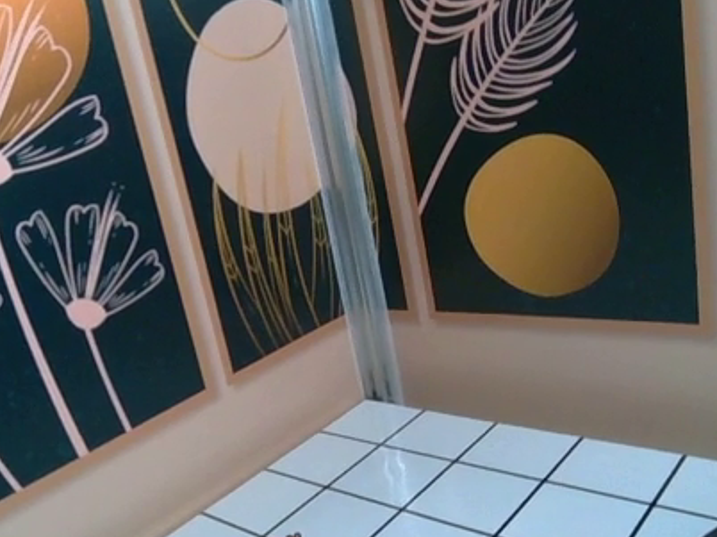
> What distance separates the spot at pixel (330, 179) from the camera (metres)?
About 0.937 m
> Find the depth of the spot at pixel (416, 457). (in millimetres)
About 784 mm
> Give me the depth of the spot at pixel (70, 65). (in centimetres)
About 66.9 cm
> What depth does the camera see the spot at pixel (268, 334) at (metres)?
About 0.866 m
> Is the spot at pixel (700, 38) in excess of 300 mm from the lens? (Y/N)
Y
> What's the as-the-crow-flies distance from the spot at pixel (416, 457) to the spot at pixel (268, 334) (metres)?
About 0.233 m
